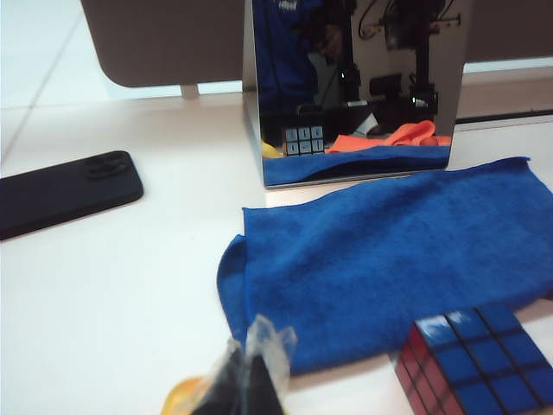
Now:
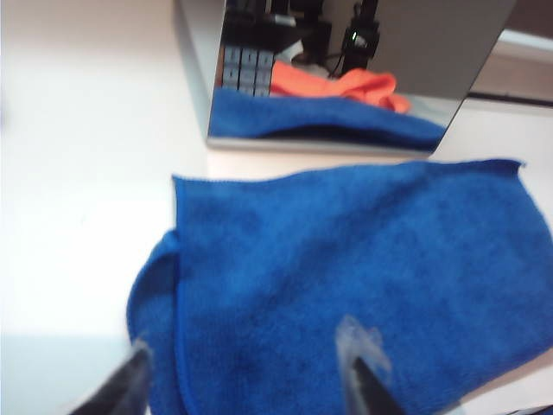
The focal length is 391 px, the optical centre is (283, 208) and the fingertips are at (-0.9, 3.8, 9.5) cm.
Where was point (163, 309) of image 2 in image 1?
[238, 280]
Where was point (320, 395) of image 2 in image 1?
[340, 323]
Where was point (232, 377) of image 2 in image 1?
[279, 312]
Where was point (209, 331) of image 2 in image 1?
[263, 286]
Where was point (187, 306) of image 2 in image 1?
[250, 274]
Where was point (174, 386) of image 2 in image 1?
[245, 319]
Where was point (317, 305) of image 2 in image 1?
[340, 272]
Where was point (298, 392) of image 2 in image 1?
[325, 321]
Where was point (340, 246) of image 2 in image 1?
[356, 235]
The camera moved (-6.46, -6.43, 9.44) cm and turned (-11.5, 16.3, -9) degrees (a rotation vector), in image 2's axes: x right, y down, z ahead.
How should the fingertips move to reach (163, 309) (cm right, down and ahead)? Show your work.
In image 1: (238, 280)
Lens distortion: small
With the camera's turn undone = (238, 280) rotated by (11.5, -16.3, 9) degrees = (114, 185)
Disparity in y = 185 - 309 = -124 px
Pixels from centre = 185 - 208 = -23 px
Depth = (focal length * move down - pixels from centre * move ahead) / disparity = (391 * (-6.43) - (-23) * 9.44) / (-124) = (-2514.13 - (-217.12)) / (-124) = -2297.01 / (-124) = 18.5 cm
Right of the camera = (x - centre x) * depth / focal length = (163 - 283) * 18.5 / 391 = -5.7 cm
Down from the camera = (y - centre y) * depth / focal length = (309 - 208) * 18.5 / 391 = 4.8 cm
From the fingertips = (right, down, depth) - fingertips = (-5.7, 4.8, 18.5) - (-0.9, 3.8, 9.5) = (-4.8, 1.0, 9.0) cm
Between the fingers? no
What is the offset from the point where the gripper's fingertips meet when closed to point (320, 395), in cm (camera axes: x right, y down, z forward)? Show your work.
In image 1: (340, 323)
Lens distortion: small
With the camera's turn undone = (340, 323) rotated by (11.5, -16.3, 9) degrees = (216, 240)
Disparity in y = 240 - 395 = -155 px
Pixels from centre = 240 - 208 = 32 px
Depth = (focal length * move down - pixels from centre * move ahead) / disparity = (391 * (-6.43) - 32 * 9.44) / (-155) = (-2514.13 - 302.08) / (-155) = -2816.21 / (-155) = 18.2 cm
Right of the camera = (x - centre x) * depth / focal length = (320 - 283) * 18.2 / 391 = 1.7 cm
Down from the camera = (y - centre y) * depth / focal length = (395 - 208) * 18.2 / 391 = 8.7 cm
From the fingertips = (right, down, depth) - fingertips = (1.7, 8.7, 18.2) - (-0.9, 3.8, 9.5) = (2.6, 4.9, 8.7) cm
Between the fingers? no
